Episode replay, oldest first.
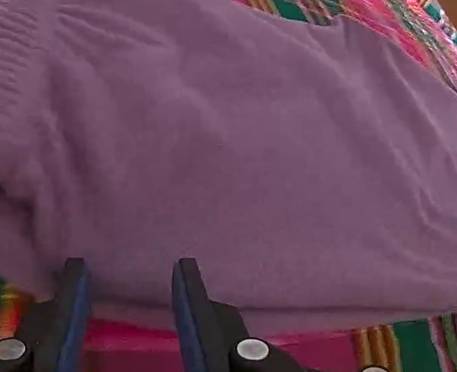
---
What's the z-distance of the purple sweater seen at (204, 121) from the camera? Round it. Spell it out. Seventeen centimetres.
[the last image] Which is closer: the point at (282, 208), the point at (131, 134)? The point at (131, 134).
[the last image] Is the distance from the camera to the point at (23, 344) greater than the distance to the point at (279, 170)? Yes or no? No.
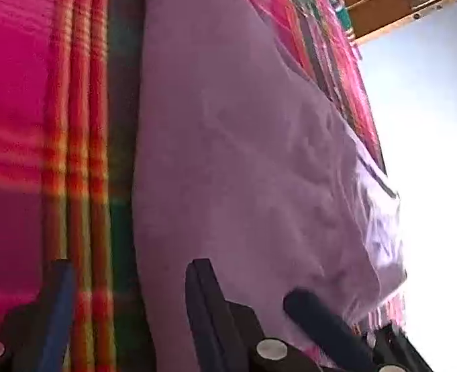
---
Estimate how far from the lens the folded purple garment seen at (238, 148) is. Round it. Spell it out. Twenty centimetres.
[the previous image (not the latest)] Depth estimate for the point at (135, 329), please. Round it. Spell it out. Thirteen centimetres.
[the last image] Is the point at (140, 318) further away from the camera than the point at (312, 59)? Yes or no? No.
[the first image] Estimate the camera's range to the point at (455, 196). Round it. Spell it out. Twenty-eight centimetres.
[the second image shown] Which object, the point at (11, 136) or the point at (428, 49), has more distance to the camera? The point at (428, 49).
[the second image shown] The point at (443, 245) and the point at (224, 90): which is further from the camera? The point at (443, 245).
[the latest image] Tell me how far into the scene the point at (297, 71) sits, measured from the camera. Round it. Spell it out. Thirty-one centimetres.
